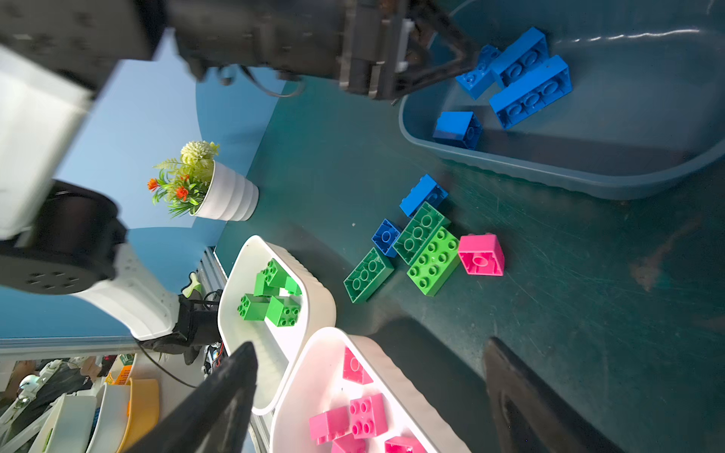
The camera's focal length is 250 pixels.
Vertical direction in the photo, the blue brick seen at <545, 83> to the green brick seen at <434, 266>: down.
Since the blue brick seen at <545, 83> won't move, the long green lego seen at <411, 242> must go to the right in the image to meet it.
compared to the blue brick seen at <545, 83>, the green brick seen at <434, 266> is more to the left in this shot.
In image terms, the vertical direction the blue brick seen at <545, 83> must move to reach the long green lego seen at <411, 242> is down.
